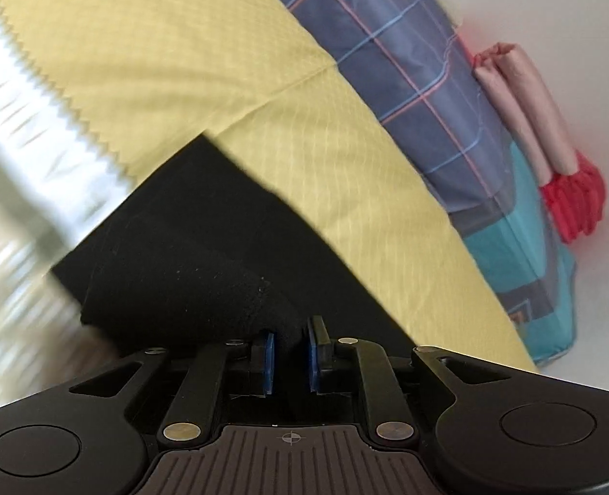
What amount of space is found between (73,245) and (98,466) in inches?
5.99

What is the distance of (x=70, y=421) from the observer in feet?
0.18

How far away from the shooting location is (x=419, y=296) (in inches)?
14.04

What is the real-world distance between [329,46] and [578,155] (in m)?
1.13

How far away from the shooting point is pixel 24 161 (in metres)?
0.15

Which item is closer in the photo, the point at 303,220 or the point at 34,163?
the point at 34,163

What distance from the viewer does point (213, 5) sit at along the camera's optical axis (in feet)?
0.85

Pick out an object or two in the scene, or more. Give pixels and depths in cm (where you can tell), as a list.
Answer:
- black pants (197,259)
- yellow cover (178,56): 22.8 cm
- blue plaid quilt (396,36): 66.2 cm

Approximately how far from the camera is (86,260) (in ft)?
0.54

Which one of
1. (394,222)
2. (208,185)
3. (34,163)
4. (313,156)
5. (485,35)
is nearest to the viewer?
(34,163)

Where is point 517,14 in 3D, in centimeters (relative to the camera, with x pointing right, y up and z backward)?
(78.9, 82.8, -92.2)

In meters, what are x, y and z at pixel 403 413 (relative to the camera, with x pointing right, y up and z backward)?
(0.020, -0.034, -0.066)

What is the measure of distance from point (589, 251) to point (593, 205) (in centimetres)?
22.0

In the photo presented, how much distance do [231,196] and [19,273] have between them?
0.14 meters

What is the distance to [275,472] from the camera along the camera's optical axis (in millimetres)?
51

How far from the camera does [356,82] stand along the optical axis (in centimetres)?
74.6

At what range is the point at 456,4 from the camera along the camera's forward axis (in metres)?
1.01

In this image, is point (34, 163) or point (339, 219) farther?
point (339, 219)
